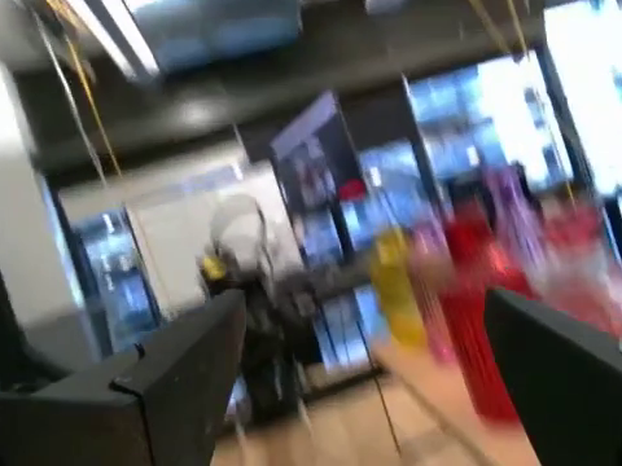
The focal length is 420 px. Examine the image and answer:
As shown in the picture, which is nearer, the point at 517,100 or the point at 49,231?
the point at 49,231

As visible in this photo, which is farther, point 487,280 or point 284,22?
point 284,22

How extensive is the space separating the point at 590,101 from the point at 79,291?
4627 mm

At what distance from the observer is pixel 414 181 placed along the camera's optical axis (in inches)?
142.30

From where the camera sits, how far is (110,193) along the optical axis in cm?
351.8

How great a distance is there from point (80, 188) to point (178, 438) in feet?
12.905

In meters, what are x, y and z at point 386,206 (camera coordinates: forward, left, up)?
(3.595, -0.656, 0.228)

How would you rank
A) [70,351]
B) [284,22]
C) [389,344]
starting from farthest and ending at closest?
[284,22]
[70,351]
[389,344]

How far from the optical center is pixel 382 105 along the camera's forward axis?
3629mm

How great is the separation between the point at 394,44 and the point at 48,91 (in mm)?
2930

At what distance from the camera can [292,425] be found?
2.259 feet

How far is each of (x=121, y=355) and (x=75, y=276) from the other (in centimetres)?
384.2

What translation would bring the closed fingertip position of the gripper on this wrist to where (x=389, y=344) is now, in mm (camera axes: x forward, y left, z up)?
(359, -73, -107)

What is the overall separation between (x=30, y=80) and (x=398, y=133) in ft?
10.129

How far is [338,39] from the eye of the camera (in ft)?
11.858

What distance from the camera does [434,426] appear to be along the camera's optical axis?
0.542m

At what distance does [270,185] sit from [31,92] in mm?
2089

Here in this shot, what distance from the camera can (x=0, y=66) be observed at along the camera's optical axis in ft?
11.076

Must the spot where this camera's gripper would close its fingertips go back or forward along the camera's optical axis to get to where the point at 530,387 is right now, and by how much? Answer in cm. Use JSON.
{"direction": "back", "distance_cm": 2.5}

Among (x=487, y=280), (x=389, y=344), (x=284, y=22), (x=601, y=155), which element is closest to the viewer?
(x=487, y=280)

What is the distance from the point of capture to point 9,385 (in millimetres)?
673

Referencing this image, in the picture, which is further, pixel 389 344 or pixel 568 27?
pixel 568 27

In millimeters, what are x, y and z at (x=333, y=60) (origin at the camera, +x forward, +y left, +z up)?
(3612, -201, 1492)

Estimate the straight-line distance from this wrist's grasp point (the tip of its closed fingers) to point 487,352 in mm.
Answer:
169

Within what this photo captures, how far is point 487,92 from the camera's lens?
3642 mm

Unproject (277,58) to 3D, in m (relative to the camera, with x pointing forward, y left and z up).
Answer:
(3.588, 0.276, 1.486)

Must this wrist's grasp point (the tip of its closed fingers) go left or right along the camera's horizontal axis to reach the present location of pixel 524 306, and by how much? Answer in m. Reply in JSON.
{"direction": "right", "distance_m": 0.031}
